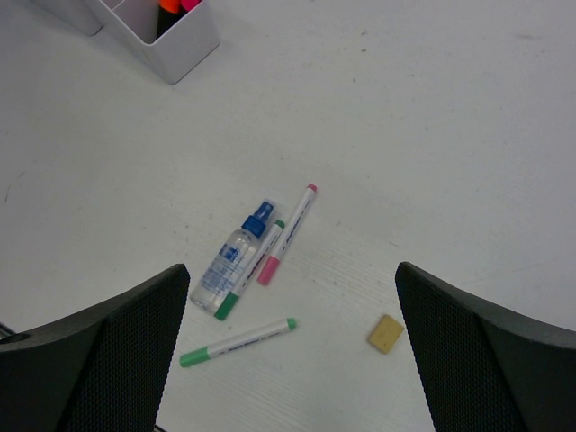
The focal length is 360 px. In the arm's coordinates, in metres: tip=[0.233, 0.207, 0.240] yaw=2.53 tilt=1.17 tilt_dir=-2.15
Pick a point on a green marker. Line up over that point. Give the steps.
Green marker: pixel (284, 326)
Where the gripper would land: (311, 301)
Error right in the picture ≈ -0.027 m
Error up in the picture ≈ -0.025 m
Picture right, in the arm's axes = (cos(yaw), sin(yaw)) = (cos(2.53), sin(2.53)) = (-0.819, 0.574)
Picture up, in the arm's axes = (-sin(yaw), cos(yaw)) = (-0.574, -0.819)
Move = error right * picture right + error up * picture up = -0.027 * (-0.819, 0.574) + (-0.025) * (-0.574, -0.819) = (0.036, 0.005) m
New position = tip + move = (0.233, 0.207) + (0.036, 0.005) = (0.269, 0.212) m
Length of the move = sqrt(0.036^2 + 0.005^2) = 0.036 m
Lined up to begin with (within 0.02 m)? 0.036 >= 0.02, so no
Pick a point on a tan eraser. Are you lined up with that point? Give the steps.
Tan eraser: pixel (389, 328)
Where the gripper would land: (311, 301)
Error right in the picture ≈ 0.076 m
Error up in the picture ≈ -0.028 m
Picture right, in the arm's axes = (cos(yaw), sin(yaw)) = (cos(2.53), sin(2.53)) = (-0.819, 0.574)
Picture up, in the arm's axes = (-sin(yaw), cos(yaw)) = (-0.574, -0.819)
Move = error right * picture right + error up * picture up = 0.076 * (-0.819, 0.574) + (-0.028) * (-0.574, -0.819) = (-0.046, 0.067) m
New position = tip + move = (0.233, 0.207) + (-0.046, 0.067) = (0.187, 0.274) m
Length of the move = sqrt((-0.046)^2 + 0.067^2) = 0.081 m
Lined up (within 0.02 m)? 0.081 >= 0.02, so no
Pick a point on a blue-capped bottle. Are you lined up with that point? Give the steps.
Blue-capped bottle: pixel (237, 252)
Where the gripper would land: (311, 301)
Error right in the picture ≈ -0.075 m
Error up in the picture ≈ 0.048 m
Picture right, in the arm's axes = (cos(yaw), sin(yaw)) = (cos(2.53), sin(2.53)) = (-0.819, 0.574)
Picture up, in the arm's axes = (-sin(yaw), cos(yaw)) = (-0.574, -0.819)
Move = error right * picture right + error up * picture up = -0.075 * (-0.819, 0.574) + 0.048 * (-0.574, -0.819) = (0.034, -0.082) m
New position = tip + move = (0.233, 0.207) + (0.034, -0.082) = (0.267, 0.125) m
Length of the move = sqrt(0.034^2 + (-0.082)^2) = 0.089 m
Lined up (within 0.02 m)? 0.089 >= 0.02, so no
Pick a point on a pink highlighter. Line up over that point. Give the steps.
Pink highlighter: pixel (304, 202)
Where the gripper would land: (311, 301)
Error right in the picture ≈ -0.007 m
Error up in the picture ≈ 0.105 m
Picture right, in the arm's axes = (cos(yaw), sin(yaw)) = (cos(2.53), sin(2.53)) = (-0.819, 0.574)
Picture up, in the arm's axes = (-sin(yaw), cos(yaw)) = (-0.574, -0.819)
Move = error right * picture right + error up * picture up = -0.007 * (-0.819, 0.574) + 0.105 * (-0.574, -0.819) = (-0.055, -0.090) m
New position = tip + move = (0.233, 0.207) + (-0.055, -0.090) = (0.178, 0.117) m
Length of the move = sqrt((-0.055)^2 + (-0.090)^2) = 0.105 m
Lined up to begin with (within 0.02 m)? 0.105 >= 0.02, so no
